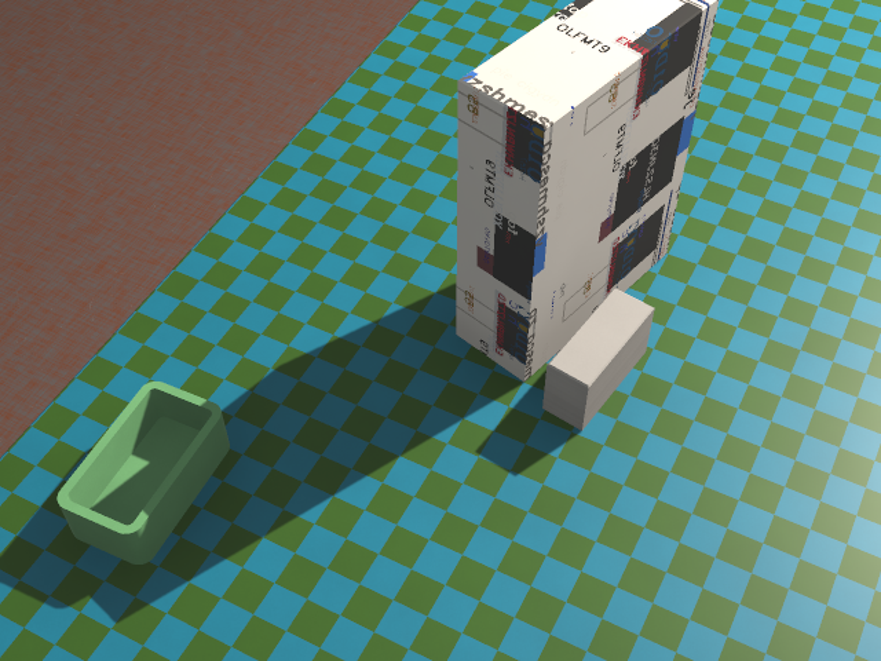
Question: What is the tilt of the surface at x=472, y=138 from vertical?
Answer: 0 degrees

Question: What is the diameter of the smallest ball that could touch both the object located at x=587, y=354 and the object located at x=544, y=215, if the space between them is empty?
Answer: 1.0 cm

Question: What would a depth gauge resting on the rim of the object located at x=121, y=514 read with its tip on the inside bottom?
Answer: 2.2 cm

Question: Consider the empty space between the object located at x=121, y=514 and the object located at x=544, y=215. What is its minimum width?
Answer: 12.5 cm

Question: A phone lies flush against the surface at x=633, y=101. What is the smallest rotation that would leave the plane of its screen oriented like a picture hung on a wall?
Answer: 0 degrees

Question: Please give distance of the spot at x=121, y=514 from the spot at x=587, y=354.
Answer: 22.1 cm

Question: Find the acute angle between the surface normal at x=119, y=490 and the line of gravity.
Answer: 0 degrees

